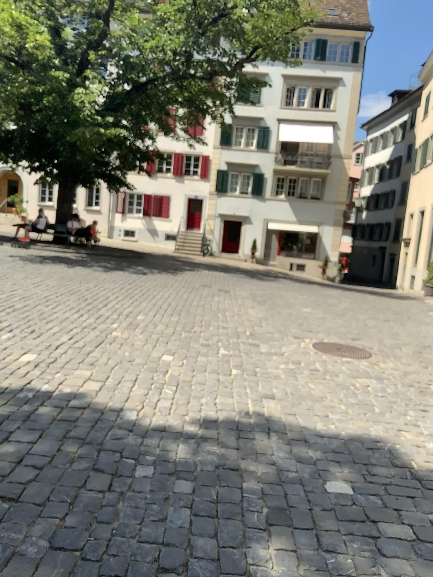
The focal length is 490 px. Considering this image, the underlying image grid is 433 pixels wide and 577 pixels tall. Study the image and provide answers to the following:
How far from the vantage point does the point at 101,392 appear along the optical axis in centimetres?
405

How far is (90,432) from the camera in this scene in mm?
3311

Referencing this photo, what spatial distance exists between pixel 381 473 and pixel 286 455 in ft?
2.04

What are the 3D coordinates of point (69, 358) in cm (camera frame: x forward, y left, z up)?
(476, 144, -70)

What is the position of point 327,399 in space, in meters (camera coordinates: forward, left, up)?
(4.47, -1.01, -1.03)

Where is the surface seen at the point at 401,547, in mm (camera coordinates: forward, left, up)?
(2455, -928, -1316)

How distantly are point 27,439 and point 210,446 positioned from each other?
3.91 feet

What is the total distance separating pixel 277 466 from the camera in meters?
3.15

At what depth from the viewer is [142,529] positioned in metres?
2.38

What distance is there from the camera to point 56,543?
7.24ft

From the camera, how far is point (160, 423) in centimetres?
360

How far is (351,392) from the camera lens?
15.4ft

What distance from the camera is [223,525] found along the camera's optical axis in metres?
2.48

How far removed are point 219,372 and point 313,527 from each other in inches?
95.6

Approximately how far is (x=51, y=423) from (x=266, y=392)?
1.93 m

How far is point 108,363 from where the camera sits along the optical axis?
189 inches
